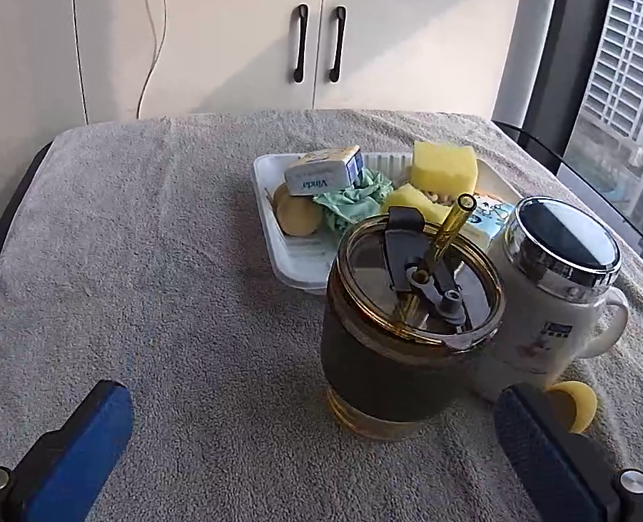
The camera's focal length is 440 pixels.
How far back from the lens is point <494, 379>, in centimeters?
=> 26.2
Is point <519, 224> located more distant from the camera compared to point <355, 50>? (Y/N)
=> N
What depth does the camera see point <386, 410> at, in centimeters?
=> 20.9
